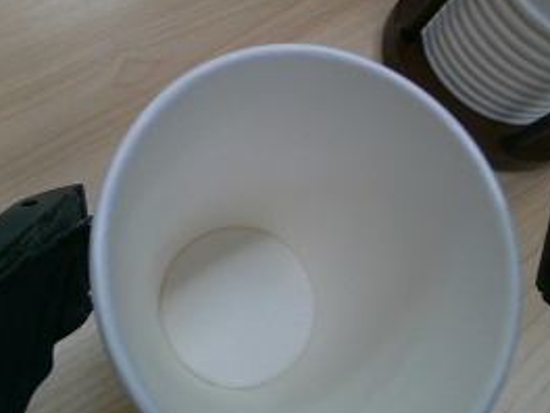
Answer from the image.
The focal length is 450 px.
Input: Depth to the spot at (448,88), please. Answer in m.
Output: Approximately 0.194 metres
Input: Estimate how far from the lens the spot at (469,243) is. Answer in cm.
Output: Approximately 9.3 centimetres
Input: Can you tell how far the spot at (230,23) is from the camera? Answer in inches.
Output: Approximately 7.7 inches
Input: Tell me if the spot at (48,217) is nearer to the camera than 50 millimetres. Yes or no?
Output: No
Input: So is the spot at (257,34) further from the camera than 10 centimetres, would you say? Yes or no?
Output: Yes
